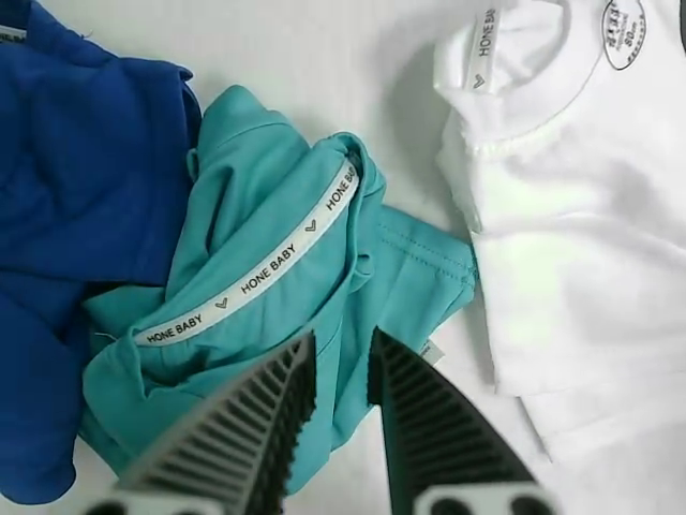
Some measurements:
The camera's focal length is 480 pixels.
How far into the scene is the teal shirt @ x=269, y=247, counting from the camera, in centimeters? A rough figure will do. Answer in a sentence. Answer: The estimated depth of the teal shirt @ x=269, y=247 from the camera is 20 cm.
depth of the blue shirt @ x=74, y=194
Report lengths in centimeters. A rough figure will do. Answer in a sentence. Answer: The z-distance from the camera to the blue shirt @ x=74, y=194 is 22 cm.
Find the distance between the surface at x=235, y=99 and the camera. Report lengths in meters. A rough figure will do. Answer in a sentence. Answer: The surface at x=235, y=99 appears at a camera distance of 0.21 m.
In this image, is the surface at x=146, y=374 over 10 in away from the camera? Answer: No.
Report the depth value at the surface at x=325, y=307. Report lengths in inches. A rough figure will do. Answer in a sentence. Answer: From where the picture was taken, the surface at x=325, y=307 is about 8 in away.
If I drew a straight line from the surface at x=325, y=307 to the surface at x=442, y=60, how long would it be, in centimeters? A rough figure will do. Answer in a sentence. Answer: A straight line from the surface at x=325, y=307 to the surface at x=442, y=60 would be 12 cm long.
